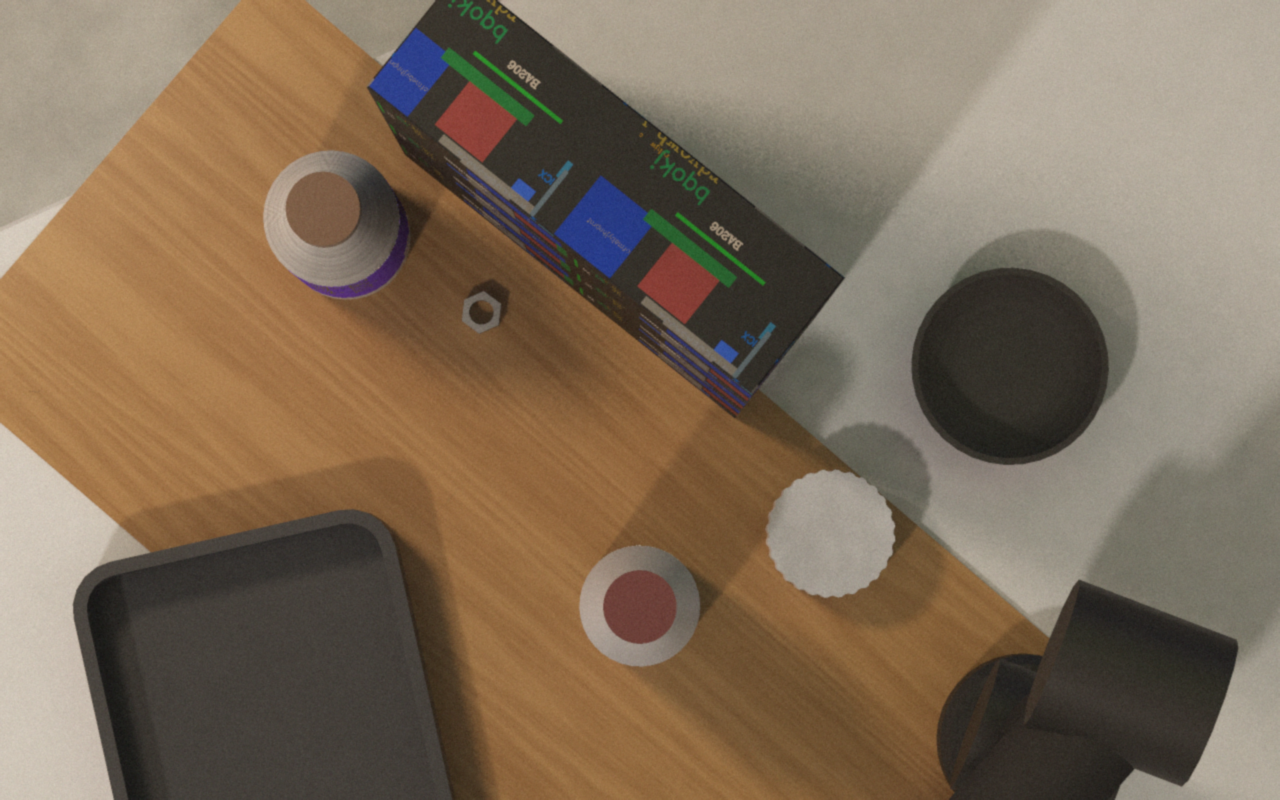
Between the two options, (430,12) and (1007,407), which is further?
(1007,407)

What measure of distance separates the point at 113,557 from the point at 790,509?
0.30 meters

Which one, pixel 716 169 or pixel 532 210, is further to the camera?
pixel 716 169

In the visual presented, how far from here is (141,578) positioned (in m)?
2.10

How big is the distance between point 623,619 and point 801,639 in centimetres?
16.4

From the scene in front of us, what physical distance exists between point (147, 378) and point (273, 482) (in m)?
0.07

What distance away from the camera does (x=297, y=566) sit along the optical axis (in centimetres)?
210.5

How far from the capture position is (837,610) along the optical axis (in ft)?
6.91

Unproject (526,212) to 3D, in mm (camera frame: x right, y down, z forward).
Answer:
(-42, -70, 1805)

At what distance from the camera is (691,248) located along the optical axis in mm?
1804

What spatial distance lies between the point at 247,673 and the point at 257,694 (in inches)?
0.40

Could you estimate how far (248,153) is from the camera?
211.4 centimetres

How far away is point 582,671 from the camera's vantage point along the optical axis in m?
2.11

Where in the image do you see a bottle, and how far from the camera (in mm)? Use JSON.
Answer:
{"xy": [639, 605], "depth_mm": 1963}

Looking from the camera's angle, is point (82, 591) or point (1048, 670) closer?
point (1048, 670)

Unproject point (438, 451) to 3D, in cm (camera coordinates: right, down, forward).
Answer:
(-8.8, 2.2, 210.9)

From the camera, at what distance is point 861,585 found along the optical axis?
6.820 ft

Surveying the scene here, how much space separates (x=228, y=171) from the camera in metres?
2.11
